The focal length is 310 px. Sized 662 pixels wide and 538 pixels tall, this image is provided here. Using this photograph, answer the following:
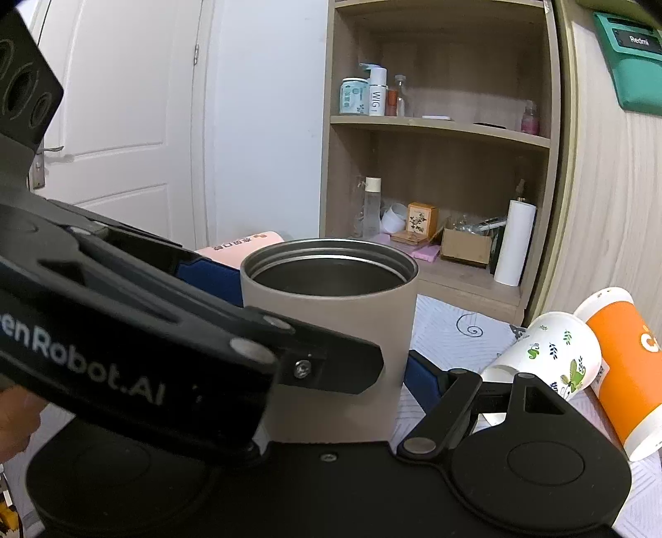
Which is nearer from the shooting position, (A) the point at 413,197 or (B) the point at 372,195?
(B) the point at 372,195

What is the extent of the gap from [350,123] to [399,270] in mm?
590

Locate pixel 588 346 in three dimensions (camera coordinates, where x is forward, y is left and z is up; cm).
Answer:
(15.1, -17.6, -4.0)

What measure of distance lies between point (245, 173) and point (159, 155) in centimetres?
38.8

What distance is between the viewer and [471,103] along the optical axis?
25.74 inches

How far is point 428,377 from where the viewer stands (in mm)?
103

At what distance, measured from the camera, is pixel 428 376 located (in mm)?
103

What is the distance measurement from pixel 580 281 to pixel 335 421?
516mm

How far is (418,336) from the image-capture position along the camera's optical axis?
266mm

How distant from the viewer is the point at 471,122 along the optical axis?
67.6 centimetres

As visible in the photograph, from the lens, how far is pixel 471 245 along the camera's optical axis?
64.5cm

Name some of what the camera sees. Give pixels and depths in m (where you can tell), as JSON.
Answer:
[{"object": "patterned cloth", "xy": [455, 327], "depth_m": 0.279}, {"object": "white leaf-print cup", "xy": [550, 352], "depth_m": 0.151}, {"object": "orange cup", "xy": [625, 368]}]

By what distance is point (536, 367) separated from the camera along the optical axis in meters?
0.145

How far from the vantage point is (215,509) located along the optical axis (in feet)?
0.127

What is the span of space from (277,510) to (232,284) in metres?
0.124

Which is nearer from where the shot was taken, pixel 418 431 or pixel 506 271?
pixel 418 431

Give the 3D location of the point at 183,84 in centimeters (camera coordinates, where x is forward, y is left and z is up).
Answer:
(101.7, 63.0, 88.1)

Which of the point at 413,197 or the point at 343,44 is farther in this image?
the point at 413,197
